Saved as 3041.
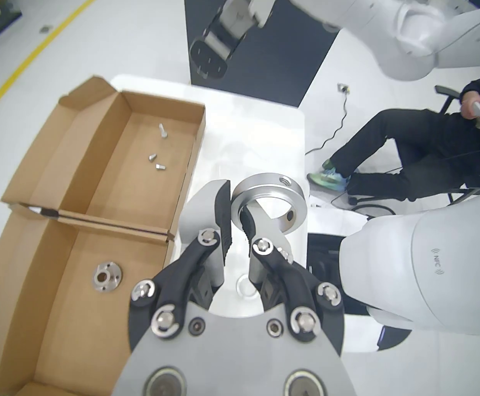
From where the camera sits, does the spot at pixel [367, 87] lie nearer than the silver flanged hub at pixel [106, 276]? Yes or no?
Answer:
no
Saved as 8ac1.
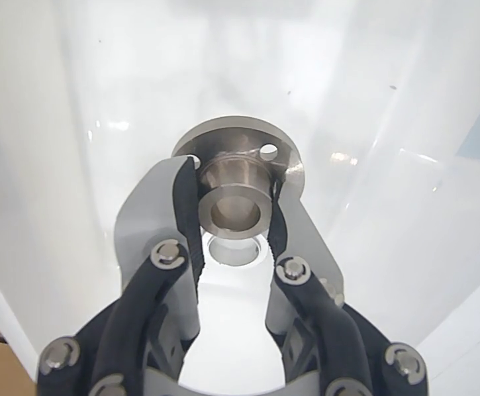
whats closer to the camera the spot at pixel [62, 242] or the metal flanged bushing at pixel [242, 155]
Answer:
the metal flanged bushing at pixel [242, 155]
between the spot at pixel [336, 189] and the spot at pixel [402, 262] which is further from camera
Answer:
the spot at pixel [402, 262]
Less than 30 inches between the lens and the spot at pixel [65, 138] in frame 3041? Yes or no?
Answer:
yes
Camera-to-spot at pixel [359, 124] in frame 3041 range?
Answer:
64.2 inches
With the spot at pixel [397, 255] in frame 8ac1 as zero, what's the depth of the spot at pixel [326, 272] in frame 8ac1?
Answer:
-5.9 inches
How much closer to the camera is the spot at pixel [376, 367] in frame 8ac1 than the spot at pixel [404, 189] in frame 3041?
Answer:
32.5 inches
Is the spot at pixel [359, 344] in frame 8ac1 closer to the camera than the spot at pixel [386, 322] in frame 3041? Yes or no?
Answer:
yes
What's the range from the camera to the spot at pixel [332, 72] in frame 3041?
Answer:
72.5 inches
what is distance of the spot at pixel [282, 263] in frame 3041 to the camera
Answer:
3.2 inches
